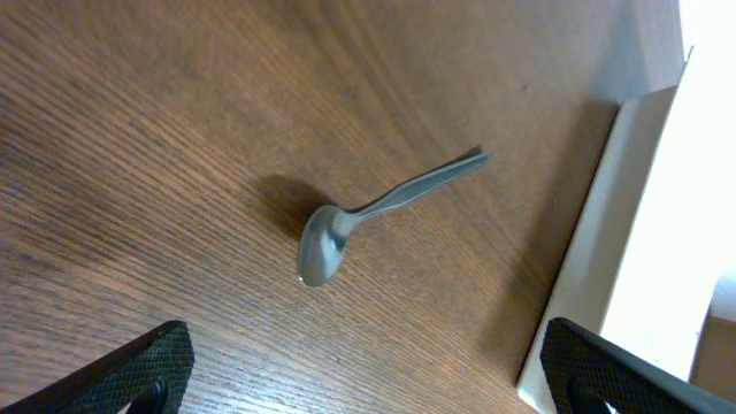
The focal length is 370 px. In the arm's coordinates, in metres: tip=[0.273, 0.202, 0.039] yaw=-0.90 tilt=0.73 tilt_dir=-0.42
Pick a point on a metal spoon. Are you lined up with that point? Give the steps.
Metal spoon: pixel (334, 222)
Where the gripper would land if lowered vertically: (271, 280)
Gap right in the picture ≈ 0.023 m
Gap up in the picture ≈ 0.020 m
Picture right, in the arm's axes = (cos(yaw), sin(yaw)) = (cos(-0.90), sin(-0.90)) = (0.622, -0.783)
Picture up, in the arm's axes = (-sin(yaw), cos(yaw)) = (0.783, 0.622)
Move = gap right × picture right + gap up × picture up = 0.023 × (0.622, -0.783) + 0.020 × (0.783, 0.622) = (0.030, -0.006) m
Target = tip + move = (0.273, 0.202) + (0.030, -0.006) = (0.303, 0.196) m
Length of the move = √(0.030² + (-0.006)²) = 0.031 m
Lined up (within 0.02 m)? 0.031 ≥ 0.02, so no
